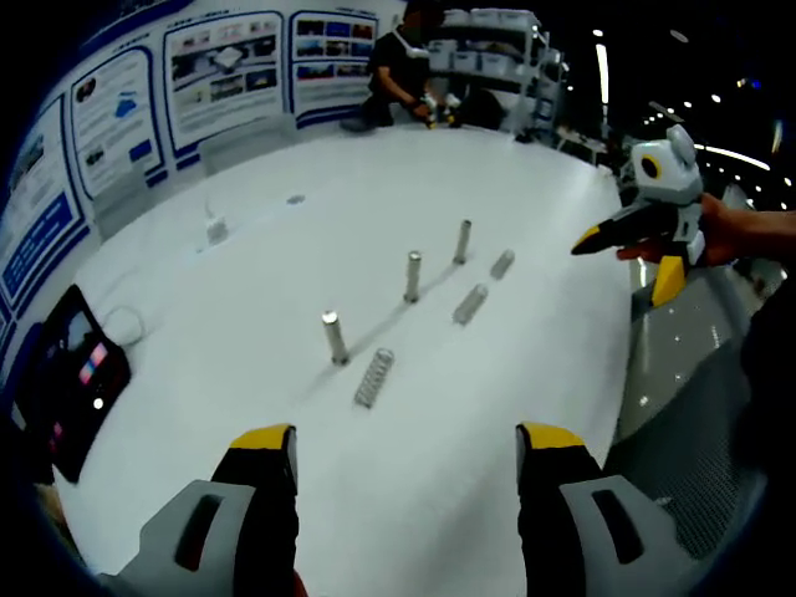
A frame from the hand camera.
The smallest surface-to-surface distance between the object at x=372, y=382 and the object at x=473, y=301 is 0.074 metres.
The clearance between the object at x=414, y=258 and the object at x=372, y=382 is 0.068 metres.
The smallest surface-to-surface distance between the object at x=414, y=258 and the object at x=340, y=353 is 0.086 metres.
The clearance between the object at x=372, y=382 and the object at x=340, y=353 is 0.017 metres.
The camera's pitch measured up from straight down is 45°.
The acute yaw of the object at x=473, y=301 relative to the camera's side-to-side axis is 52°.
